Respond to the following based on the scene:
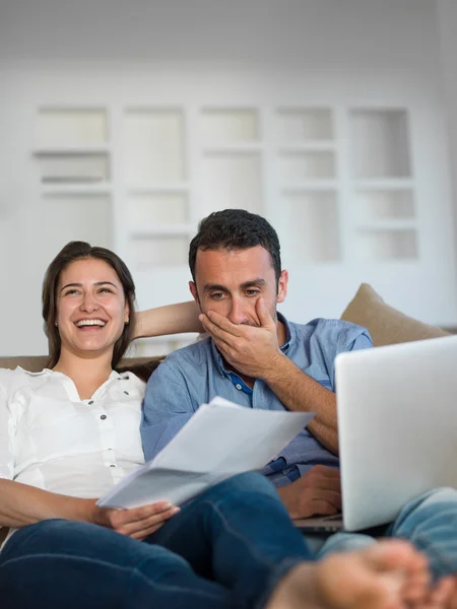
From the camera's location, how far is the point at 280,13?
516 cm

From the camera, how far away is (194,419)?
4.24ft

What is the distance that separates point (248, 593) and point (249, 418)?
0.35m

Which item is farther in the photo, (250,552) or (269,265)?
(269,265)

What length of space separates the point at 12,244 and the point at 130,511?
11.2 feet

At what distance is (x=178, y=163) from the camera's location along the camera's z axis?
516 cm

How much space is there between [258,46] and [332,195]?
3.36 ft

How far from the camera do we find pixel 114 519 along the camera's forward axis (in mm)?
1543

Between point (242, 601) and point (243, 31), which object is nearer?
point (242, 601)

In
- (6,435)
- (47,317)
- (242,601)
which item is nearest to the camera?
(242,601)

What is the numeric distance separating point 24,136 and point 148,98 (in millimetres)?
750

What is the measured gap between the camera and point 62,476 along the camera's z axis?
6.18 ft

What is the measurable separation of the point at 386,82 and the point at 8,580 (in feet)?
14.3

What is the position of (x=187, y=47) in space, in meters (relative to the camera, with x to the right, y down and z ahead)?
(-0.25, -1.54, 4.96)

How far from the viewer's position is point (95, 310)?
7.09 feet

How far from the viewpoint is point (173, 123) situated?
5.09 metres

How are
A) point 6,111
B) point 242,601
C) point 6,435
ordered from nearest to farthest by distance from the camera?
point 242,601 → point 6,435 → point 6,111

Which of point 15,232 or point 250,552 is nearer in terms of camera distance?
point 250,552

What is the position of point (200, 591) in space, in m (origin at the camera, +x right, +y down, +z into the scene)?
(-0.04, 0.40, 1.17)

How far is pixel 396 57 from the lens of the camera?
5.20 metres

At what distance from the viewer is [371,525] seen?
1469 mm

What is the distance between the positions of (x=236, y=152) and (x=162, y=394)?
10.4 feet

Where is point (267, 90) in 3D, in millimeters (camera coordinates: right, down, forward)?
(236, -1288, 4992)
